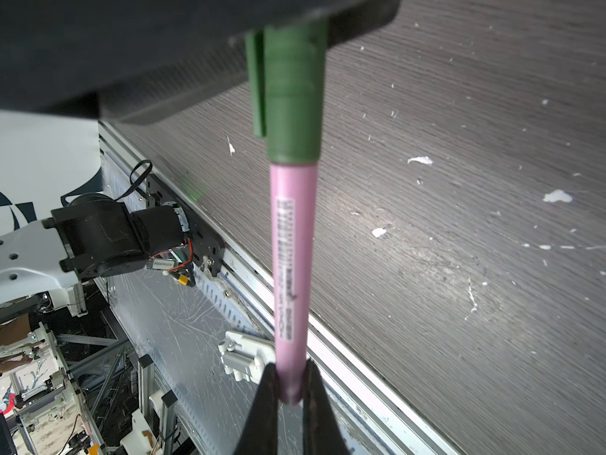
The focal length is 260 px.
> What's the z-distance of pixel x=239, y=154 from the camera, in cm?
about 29.3 centimetres
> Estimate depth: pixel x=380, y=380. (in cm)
about 25.1 centimetres
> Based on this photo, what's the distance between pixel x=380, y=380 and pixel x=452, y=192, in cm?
about 17.9 centimetres
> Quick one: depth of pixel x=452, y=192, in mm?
about 180 millimetres
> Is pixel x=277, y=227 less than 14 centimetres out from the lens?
yes
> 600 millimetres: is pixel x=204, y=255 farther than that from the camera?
no
